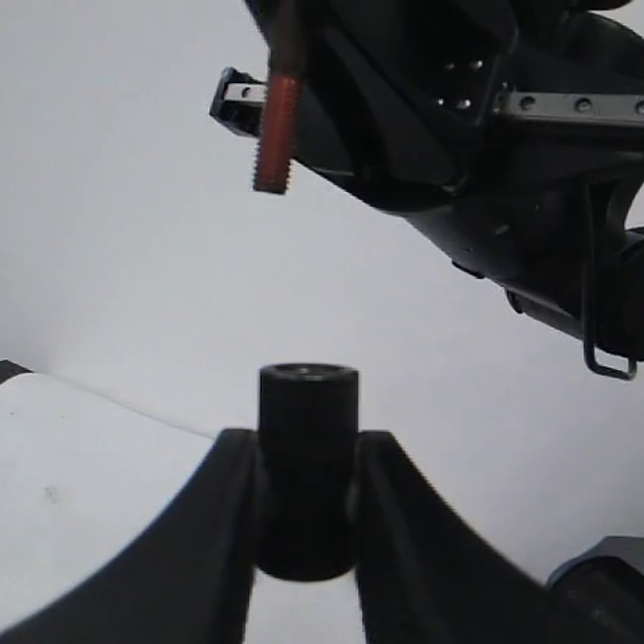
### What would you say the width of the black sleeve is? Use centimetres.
About 1.4 centimetres

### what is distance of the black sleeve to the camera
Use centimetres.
About 10.6 centimetres

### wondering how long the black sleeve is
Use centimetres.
About 3.4 centimetres

